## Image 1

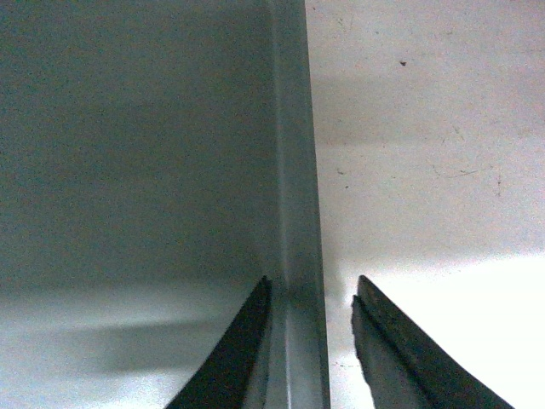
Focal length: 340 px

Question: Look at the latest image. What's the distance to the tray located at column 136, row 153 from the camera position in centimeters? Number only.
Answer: 10.9

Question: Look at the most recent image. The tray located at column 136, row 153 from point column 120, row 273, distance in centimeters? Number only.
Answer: 3.8

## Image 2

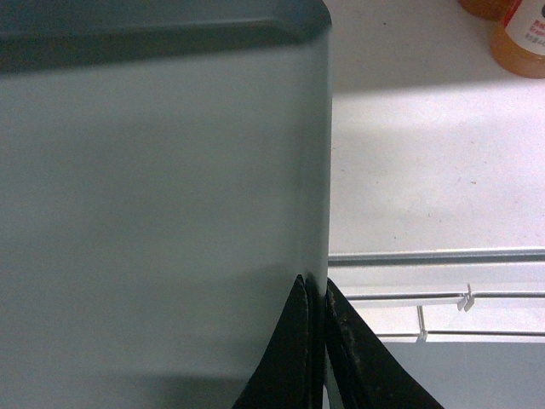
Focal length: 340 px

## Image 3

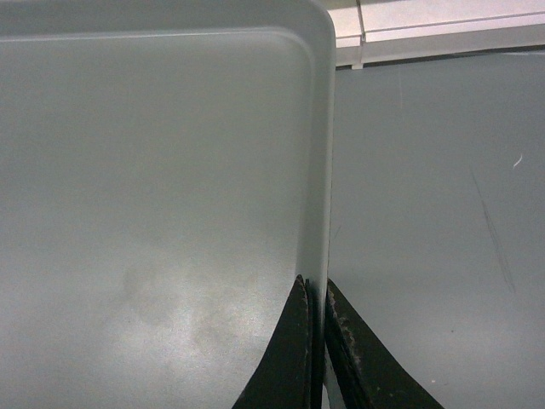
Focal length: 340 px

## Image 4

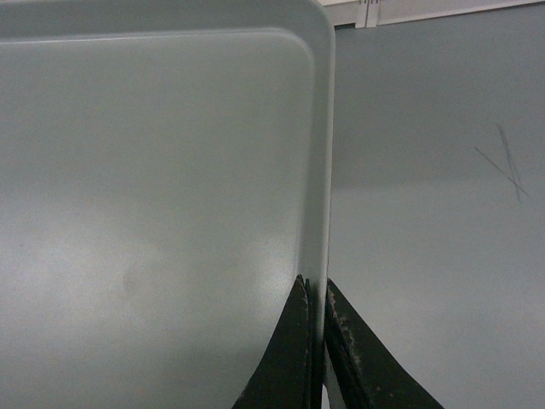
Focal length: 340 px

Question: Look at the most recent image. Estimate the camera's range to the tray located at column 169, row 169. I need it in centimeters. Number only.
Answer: 12.9

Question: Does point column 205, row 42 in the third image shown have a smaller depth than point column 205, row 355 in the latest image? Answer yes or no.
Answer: No

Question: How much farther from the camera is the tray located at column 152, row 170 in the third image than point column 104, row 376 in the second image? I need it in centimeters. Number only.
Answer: 2.5

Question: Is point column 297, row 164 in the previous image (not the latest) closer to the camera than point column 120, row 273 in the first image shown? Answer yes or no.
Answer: No

